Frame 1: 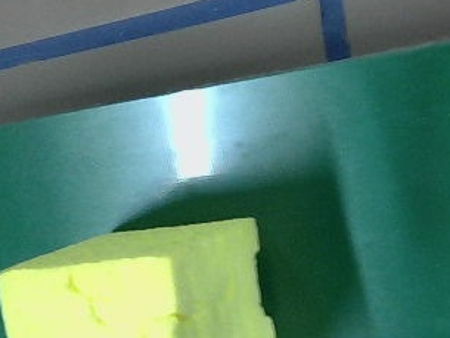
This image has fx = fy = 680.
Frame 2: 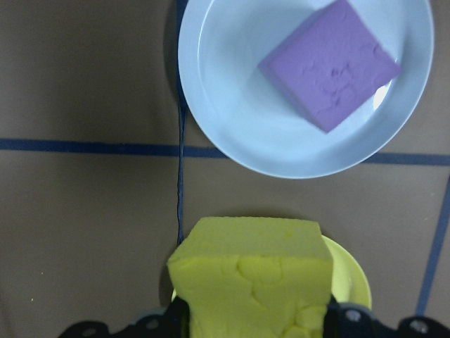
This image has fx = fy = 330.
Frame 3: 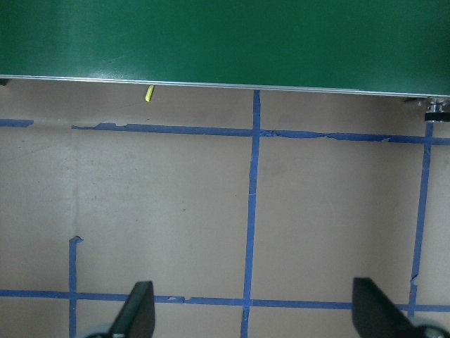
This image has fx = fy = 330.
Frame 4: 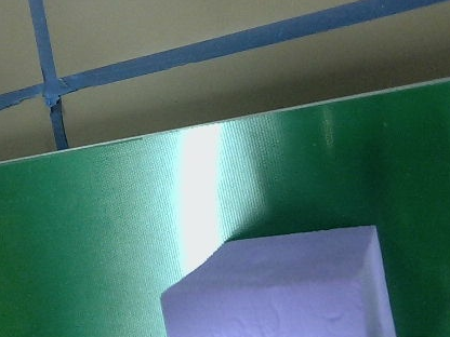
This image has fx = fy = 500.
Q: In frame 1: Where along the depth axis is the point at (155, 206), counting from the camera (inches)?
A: 9 in.
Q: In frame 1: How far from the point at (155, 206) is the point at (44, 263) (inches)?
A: 2 in.
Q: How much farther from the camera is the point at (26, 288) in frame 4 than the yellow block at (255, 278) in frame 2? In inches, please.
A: 5 in.
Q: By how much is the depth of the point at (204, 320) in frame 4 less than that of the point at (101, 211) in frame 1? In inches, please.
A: 4 in.
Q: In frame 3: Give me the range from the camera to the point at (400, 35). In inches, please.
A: 15 in.
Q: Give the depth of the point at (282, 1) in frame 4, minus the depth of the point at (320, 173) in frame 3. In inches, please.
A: -8 in.
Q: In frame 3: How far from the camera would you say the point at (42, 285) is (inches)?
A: 18 in.
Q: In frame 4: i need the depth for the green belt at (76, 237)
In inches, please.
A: 9 in.
